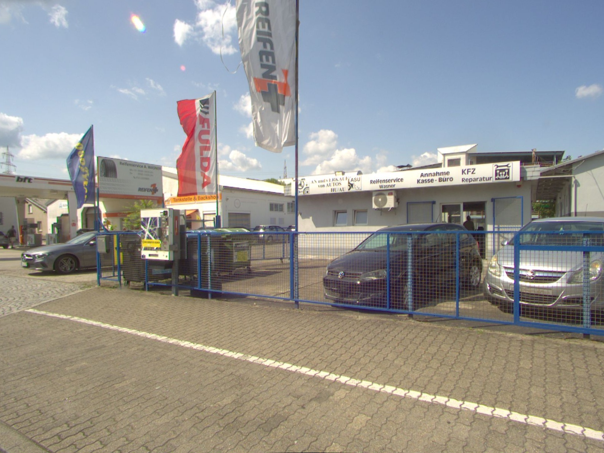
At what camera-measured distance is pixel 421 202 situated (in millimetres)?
14297

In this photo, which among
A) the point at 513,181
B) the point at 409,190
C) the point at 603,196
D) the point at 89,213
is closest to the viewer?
the point at 513,181

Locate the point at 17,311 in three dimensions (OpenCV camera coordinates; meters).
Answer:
(-5.17, 1.48, 6.83)

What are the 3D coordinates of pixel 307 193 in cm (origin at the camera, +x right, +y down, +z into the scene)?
(25, -139, 1634)

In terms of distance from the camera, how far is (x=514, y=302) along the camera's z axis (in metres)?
5.21

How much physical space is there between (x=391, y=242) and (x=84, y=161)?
54.0ft

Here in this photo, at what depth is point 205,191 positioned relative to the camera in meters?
13.0

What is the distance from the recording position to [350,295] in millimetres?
6268

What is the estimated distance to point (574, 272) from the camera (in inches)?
190

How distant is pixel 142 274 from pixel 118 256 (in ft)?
2.84

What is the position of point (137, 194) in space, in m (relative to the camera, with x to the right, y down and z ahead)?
(-4.61, -0.85, 10.49)

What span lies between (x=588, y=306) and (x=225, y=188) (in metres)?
27.6

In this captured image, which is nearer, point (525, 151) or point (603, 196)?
point (603, 196)

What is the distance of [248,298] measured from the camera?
776 centimetres

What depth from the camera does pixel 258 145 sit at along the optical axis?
249 inches

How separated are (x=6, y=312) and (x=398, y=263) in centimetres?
694

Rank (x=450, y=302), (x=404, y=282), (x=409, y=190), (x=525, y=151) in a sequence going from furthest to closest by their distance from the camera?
(x=525, y=151)
(x=409, y=190)
(x=450, y=302)
(x=404, y=282)

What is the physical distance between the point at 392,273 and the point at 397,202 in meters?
9.49

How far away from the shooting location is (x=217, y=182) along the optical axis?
13.2 meters

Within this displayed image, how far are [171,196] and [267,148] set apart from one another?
29.1 metres

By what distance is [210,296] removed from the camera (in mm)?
7400

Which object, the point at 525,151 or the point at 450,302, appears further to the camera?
the point at 525,151

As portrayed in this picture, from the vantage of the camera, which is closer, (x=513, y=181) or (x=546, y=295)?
(x=546, y=295)
